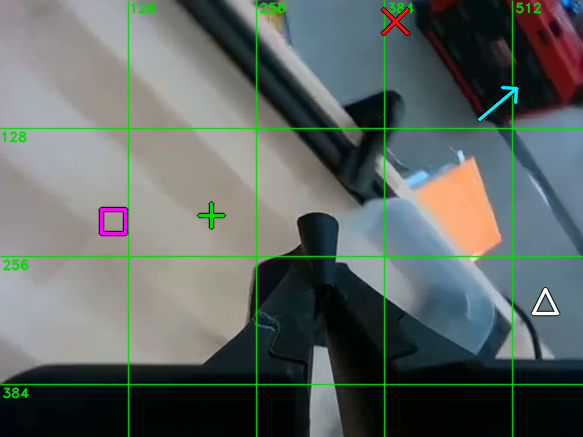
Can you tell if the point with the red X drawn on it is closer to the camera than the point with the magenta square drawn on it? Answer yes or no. No.
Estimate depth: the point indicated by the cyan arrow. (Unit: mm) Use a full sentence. Looking through the camera, the point indicated by the cyan arrow is about 1243 millimeters away.
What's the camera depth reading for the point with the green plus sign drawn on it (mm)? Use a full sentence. Relative to the camera, the point with the green plus sign drawn on it sits at a depth of 260 millimeters.
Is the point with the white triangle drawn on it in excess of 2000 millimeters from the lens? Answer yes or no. No.
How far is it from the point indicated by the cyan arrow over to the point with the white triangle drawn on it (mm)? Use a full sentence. Between the point indicated by the cyan arrow and the point with the white triangle drawn on it, the distance is 892 millimeters.
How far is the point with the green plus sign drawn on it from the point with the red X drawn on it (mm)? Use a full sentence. The estimated distance from the point with the red X drawn on it to the point with the green plus sign drawn on it is 1292 millimeters.
